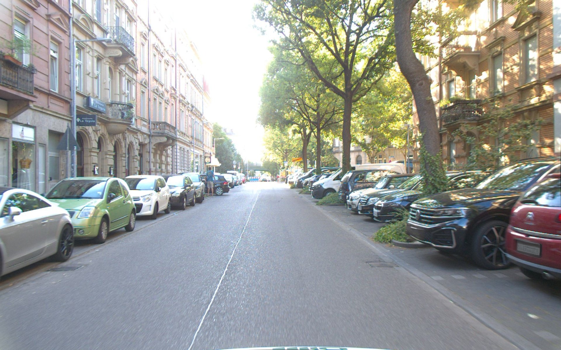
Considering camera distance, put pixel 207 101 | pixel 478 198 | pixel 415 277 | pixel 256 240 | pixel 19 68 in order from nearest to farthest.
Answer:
pixel 415 277, pixel 478 198, pixel 256 240, pixel 19 68, pixel 207 101

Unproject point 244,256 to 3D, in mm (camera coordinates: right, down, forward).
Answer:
(-758, 1490, 8718)

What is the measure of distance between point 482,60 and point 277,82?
14.8m

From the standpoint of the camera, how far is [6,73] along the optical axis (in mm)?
14895

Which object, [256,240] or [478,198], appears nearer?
[478,198]

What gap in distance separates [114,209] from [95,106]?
47.7ft

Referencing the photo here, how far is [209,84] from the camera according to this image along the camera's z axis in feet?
249

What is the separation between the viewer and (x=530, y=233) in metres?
6.00

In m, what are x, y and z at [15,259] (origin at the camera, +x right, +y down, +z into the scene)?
(-3.88, 1.20, 6.78)

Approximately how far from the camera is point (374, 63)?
19.6 meters

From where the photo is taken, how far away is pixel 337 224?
14.4m

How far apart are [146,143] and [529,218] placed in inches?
1284

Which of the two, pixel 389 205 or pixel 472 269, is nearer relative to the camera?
pixel 472 269

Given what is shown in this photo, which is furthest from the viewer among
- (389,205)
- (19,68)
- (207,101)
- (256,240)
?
(207,101)

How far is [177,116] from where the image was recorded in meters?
46.9

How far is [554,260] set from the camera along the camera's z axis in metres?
5.54

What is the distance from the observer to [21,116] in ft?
57.1

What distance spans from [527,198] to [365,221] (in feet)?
28.2

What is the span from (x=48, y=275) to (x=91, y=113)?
18035 mm

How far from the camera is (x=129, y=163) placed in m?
32.0

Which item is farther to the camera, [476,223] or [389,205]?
[389,205]

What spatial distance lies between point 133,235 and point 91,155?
1383cm

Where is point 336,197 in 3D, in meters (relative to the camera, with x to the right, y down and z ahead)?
(2.45, 1.16, 22.63)
